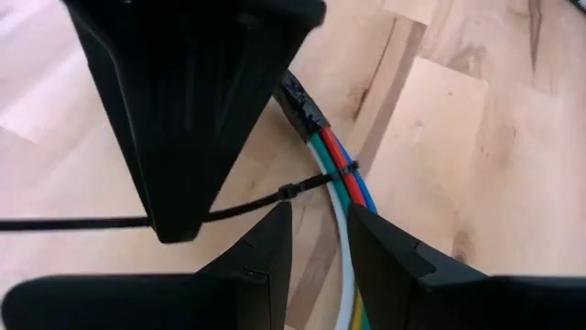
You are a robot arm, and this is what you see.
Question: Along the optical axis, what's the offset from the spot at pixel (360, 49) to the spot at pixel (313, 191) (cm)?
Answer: -5

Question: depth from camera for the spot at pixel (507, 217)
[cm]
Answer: 15

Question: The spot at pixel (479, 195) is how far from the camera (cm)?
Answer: 15

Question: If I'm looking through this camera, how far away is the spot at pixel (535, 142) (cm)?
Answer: 17

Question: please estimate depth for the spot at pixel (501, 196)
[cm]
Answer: 15

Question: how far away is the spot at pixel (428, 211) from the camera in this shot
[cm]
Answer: 14

